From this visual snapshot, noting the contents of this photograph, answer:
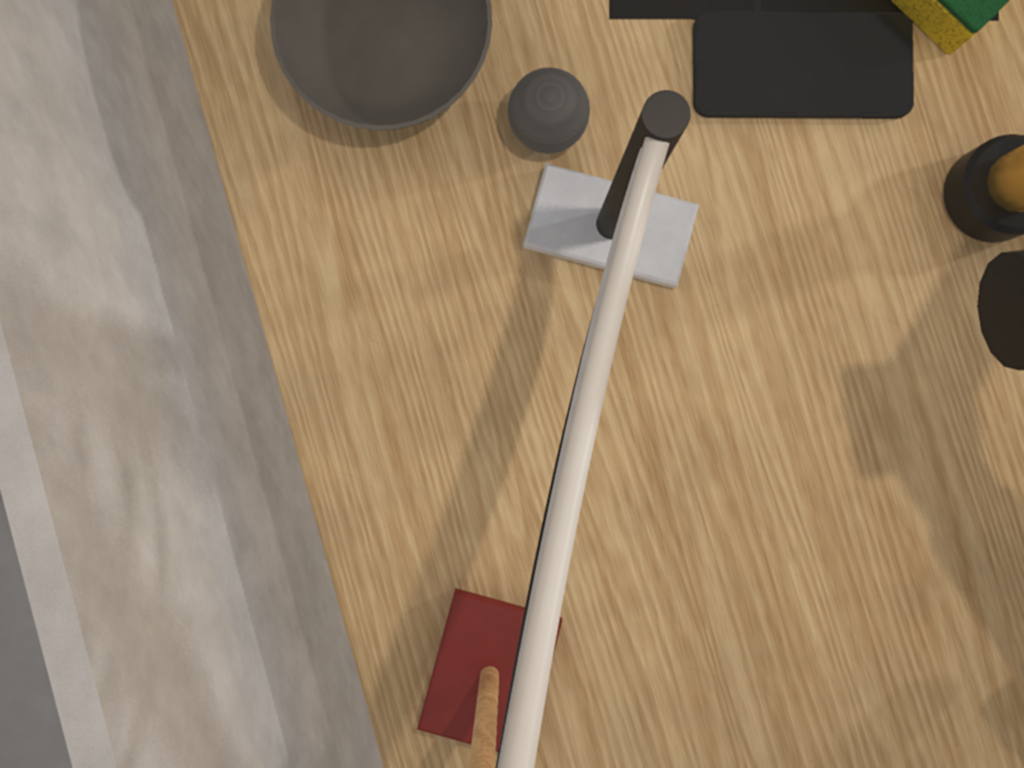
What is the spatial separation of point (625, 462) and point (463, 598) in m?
0.147

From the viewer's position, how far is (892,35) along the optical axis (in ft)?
2.035

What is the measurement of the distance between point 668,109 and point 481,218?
0.248m

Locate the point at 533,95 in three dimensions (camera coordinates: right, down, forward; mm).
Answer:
(14, -190, 572)

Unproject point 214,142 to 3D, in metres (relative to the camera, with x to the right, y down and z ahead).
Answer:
(-0.214, -0.174, 0.625)

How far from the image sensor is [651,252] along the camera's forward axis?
60.7 cm

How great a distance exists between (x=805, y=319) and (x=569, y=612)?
0.267 metres

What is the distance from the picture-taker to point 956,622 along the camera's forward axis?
610mm

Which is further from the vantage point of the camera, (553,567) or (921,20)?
(921,20)

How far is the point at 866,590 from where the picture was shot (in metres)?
0.611

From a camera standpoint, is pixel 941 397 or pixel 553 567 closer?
pixel 553 567

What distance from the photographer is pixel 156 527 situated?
519 millimetres

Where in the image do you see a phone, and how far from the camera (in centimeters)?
(803, 65), 61.9 centimeters

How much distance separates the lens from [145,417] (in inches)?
21.61

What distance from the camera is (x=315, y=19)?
24.14 inches

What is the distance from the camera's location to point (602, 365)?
38.4 centimetres

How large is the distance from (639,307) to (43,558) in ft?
1.315

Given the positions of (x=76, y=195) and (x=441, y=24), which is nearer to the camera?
(x=76, y=195)
